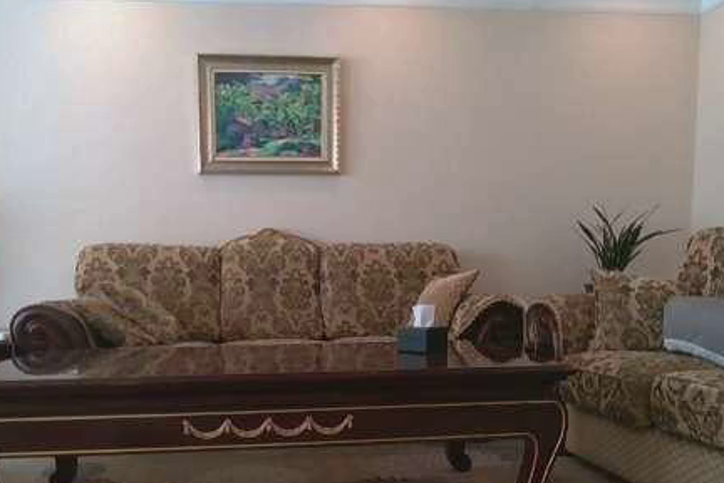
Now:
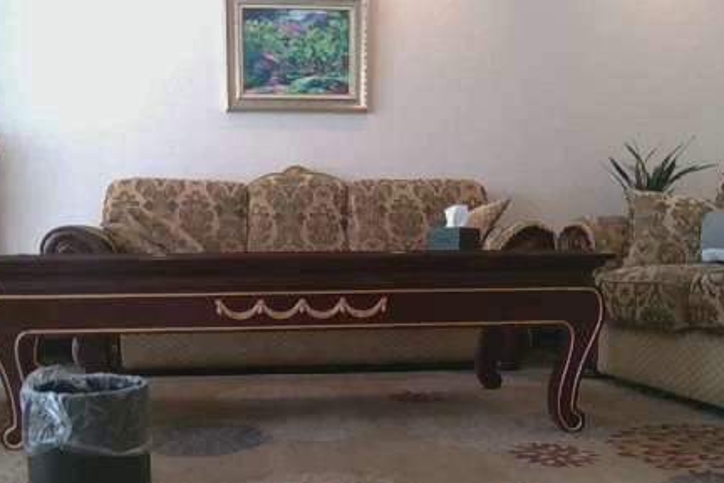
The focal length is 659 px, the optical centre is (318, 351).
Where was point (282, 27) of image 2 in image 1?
[254, 91]
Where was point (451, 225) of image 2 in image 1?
[419, 324]
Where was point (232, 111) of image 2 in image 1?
[204, 173]
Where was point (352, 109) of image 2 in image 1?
[325, 172]
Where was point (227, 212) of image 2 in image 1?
[199, 278]
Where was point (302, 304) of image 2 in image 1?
[269, 423]
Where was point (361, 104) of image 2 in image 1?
[333, 167]
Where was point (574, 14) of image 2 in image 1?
[541, 78]
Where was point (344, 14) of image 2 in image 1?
[316, 78]
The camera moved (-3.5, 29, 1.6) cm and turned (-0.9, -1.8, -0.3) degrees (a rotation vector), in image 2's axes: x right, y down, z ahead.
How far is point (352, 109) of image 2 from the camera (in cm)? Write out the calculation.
In image 1: (325, 172)
Lens distortion: small
Without the rotation = (325, 172) rotated by (0.9, 1.8, 0.3) degrees = (347, 161)
Shift in y = 161 − 109 = 52 px
Pixels from centre = 161 − 351 = -190 px
Depth = (focal length × move down − pixels from centre × move ahead) ÷ shift = (659 × 29 − (-190) × 1.6) ÷ 52 = (19111 − (-304)) ÷ 52 = 19415 ÷ 52 = 373.4 cm
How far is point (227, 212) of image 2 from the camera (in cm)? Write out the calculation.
In image 1: (199, 278)
Lens distortion: small
Without the rotation = (199, 278) rotated by (0.9, 1.8, 0.3) degrees = (220, 267)
Shift in y = 267 − 212 = 55 px
Pixels from centre = 267 − 351 = -84 px
Depth = (focal length × move down − pixels from centre × move ahead) ÷ shift = (659 × 29 − (-84) × 1.6) ÷ 55 = (19111 − (-134.4)) ÷ 55 = 19245.4 ÷ 55 = 349.9 cm
